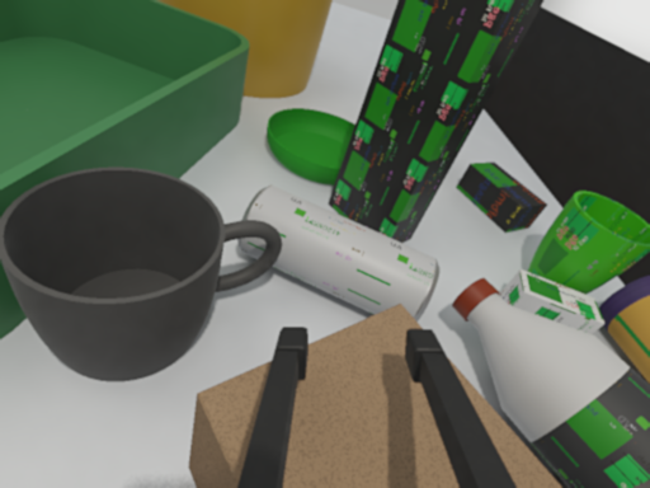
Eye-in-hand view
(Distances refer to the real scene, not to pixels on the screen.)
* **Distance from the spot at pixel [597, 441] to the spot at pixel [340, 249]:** 16.5 centimeters
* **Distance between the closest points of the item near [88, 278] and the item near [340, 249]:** 0.7 centimeters
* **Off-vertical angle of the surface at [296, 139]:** 90°
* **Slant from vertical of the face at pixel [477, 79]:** 1°
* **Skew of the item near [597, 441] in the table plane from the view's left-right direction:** 57°
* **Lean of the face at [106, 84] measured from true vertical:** 90°
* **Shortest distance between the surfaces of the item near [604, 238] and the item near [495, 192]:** 4.6 centimeters
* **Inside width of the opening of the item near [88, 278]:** 8.7 centimeters
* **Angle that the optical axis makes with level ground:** 40°
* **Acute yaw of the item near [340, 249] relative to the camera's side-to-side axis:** 20°
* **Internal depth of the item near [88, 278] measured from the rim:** 7.1 centimeters
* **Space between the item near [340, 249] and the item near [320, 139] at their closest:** 7.7 centimeters
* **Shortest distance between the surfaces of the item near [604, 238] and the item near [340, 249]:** 11.8 centimeters
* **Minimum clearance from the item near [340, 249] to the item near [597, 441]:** 1.8 centimeters
